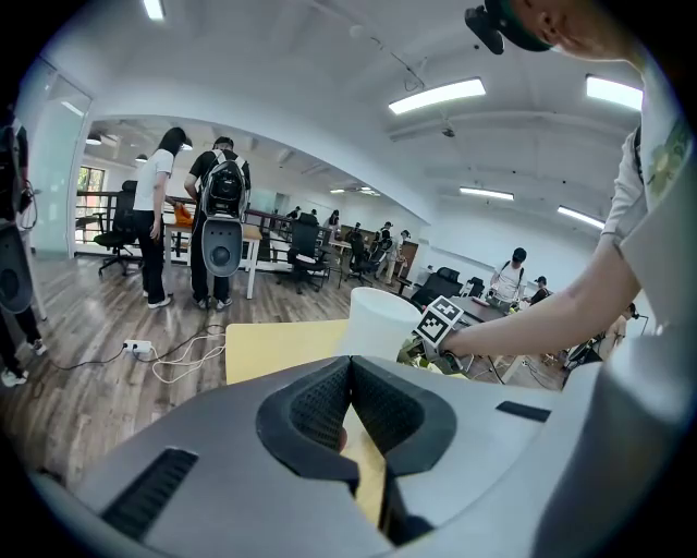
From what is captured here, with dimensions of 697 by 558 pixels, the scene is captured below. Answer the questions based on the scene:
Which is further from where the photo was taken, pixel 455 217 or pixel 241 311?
pixel 455 217

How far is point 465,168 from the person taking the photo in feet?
11.01

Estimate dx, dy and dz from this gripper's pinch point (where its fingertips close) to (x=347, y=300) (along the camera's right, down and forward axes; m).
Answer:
(-0.044, 0.362, 2.757)

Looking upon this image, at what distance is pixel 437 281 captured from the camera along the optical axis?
8.008 ft

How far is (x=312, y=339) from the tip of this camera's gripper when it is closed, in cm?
38.6

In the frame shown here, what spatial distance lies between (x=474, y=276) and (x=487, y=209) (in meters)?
2.23

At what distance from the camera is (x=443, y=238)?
521.9 centimetres

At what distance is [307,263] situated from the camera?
98.83 inches

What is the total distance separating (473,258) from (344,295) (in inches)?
174.48

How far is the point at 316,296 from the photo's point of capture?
259.2cm

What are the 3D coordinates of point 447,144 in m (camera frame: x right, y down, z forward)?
(2.252, -3.076, 2.886)

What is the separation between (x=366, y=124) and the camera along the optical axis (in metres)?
2.94

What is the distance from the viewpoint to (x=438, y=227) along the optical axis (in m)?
5.35

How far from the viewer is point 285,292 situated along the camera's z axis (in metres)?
2.39

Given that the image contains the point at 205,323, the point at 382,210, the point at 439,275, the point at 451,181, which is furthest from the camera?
the point at 382,210

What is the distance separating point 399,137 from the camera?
3182 mm

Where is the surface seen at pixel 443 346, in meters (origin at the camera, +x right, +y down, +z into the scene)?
(0.199, 0.148, 0.308)

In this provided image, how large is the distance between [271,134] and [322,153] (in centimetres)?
101.9

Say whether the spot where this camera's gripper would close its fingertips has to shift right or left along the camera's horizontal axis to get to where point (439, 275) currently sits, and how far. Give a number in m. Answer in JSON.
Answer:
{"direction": "right", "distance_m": 1.447}

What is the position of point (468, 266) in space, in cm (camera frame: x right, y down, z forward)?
(386.6, -33.2, 468.7)

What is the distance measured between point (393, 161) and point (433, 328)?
4751 mm

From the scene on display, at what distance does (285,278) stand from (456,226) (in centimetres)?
550.4

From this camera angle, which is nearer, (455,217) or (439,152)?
(439,152)

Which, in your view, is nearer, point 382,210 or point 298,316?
point 298,316

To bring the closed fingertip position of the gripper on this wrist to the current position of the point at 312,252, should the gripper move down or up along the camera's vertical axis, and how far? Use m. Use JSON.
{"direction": "up", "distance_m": 0.485}

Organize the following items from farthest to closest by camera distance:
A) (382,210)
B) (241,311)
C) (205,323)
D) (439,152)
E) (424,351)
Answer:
1. (382,210)
2. (439,152)
3. (241,311)
4. (205,323)
5. (424,351)

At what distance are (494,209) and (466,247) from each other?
1.59 metres
